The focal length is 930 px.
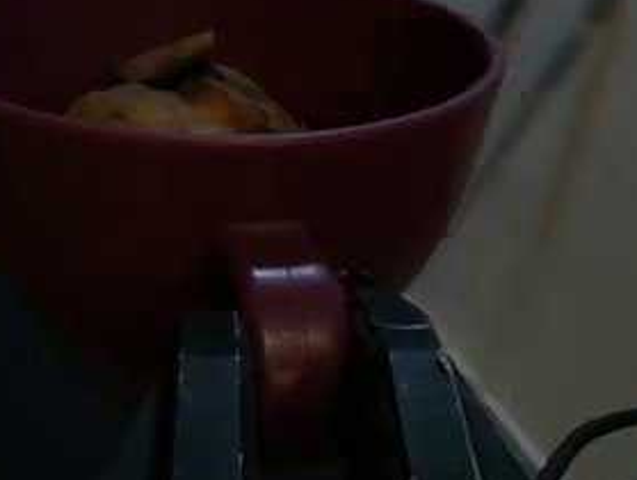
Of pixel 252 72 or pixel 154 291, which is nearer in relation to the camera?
pixel 154 291

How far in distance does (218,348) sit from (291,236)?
1.03 inches

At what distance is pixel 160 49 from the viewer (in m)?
0.20

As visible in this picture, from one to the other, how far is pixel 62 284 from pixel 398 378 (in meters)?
0.06

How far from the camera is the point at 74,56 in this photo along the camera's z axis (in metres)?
0.20

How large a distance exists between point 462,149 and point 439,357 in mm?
55

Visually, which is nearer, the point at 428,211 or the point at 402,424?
the point at 402,424

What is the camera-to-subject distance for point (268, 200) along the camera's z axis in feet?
0.38

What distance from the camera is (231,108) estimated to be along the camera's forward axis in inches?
7.19

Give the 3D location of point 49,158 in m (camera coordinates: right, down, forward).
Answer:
(-0.035, -0.010, 0.116)

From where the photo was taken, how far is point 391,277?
13.7 cm

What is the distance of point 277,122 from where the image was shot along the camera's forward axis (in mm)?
187

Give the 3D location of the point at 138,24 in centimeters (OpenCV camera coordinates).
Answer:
(-4.2, -5.0, 21.1)

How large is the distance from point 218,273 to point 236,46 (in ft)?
0.36

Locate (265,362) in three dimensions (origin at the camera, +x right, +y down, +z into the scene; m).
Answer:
(-0.006, 0.013, 0.096)

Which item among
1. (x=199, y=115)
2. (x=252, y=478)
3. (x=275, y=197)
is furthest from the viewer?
(x=199, y=115)

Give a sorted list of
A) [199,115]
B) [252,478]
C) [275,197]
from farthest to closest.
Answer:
1. [199,115]
2. [275,197]
3. [252,478]

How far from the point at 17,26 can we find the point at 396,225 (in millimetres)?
104

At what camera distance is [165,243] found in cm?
11.8

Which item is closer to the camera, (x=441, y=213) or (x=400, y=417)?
(x=400, y=417)

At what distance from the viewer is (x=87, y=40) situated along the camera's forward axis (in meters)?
0.20

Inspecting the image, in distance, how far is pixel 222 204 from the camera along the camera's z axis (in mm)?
115
